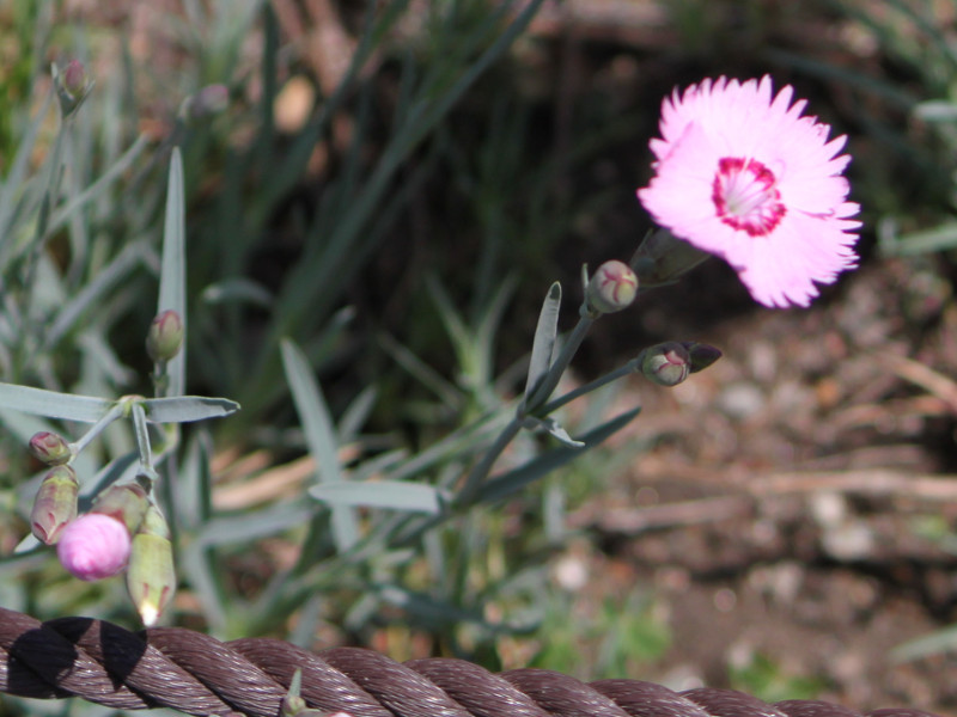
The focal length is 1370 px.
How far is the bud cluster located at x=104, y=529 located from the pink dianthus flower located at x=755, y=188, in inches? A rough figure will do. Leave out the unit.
5
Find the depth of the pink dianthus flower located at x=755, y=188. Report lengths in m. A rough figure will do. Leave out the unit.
0.22
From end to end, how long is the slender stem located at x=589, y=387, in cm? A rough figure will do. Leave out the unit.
2
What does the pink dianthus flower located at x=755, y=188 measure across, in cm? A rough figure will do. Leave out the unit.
4
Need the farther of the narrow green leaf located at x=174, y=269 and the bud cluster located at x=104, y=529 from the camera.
narrow green leaf
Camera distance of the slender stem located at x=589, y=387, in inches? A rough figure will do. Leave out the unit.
9
